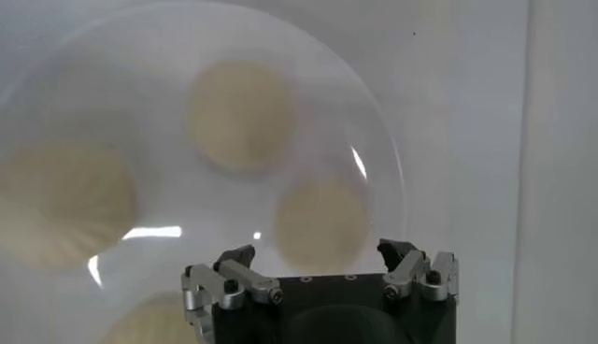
From the viewpoint of this photo, the spot at (102, 172) is 22.4 centimeters away.
By my estimate, the spot at (243, 30) is 24.5 centimeters from the camera.
The spot at (420, 167) sits 31.2 centimeters from the camera.
The distance from the camera to the spot at (277, 22) is 25.0 centimeters.
Measured from the camera, the spot at (92, 183) is 22.2 centimeters away.
